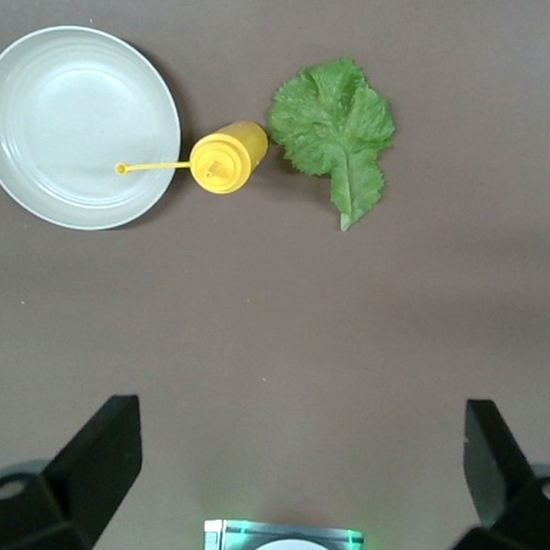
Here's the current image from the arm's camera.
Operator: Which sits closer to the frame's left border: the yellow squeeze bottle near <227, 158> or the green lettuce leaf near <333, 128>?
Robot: the yellow squeeze bottle
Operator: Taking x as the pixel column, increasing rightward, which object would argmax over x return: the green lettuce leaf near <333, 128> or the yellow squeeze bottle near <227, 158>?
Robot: the green lettuce leaf
